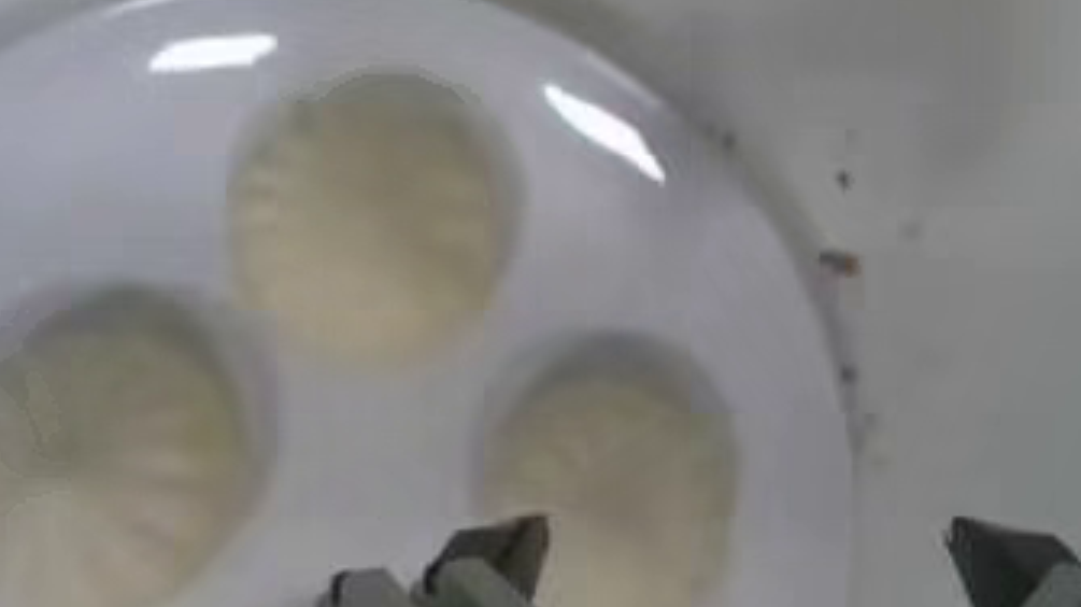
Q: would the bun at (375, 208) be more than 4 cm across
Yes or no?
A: yes
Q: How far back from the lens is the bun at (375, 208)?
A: 31.0 cm
